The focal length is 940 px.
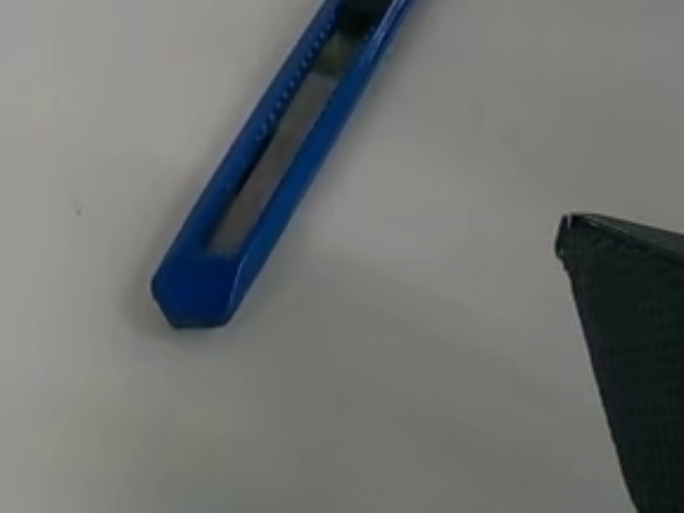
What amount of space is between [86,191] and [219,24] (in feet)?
0.152

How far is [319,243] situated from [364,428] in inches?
1.30

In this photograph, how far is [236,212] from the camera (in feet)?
0.495

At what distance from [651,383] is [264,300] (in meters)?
0.063

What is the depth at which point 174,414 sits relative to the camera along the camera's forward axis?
125 mm

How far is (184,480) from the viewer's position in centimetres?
11.8

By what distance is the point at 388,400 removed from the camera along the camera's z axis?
0.128 m

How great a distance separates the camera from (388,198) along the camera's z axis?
0.153m

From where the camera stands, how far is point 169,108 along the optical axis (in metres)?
0.162

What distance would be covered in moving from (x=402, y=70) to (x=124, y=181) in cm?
5.5

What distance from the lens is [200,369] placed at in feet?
0.428

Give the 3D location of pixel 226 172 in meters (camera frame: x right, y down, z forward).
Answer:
(-0.019, -0.014, 0.152)

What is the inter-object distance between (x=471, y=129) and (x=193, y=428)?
72 millimetres

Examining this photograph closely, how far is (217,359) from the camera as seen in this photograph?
13.2 cm

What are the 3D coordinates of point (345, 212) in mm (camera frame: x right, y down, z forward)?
(0, -7, 151)

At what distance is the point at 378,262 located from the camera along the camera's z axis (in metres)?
0.145

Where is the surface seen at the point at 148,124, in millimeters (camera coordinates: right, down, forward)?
(-34, -23, 159)
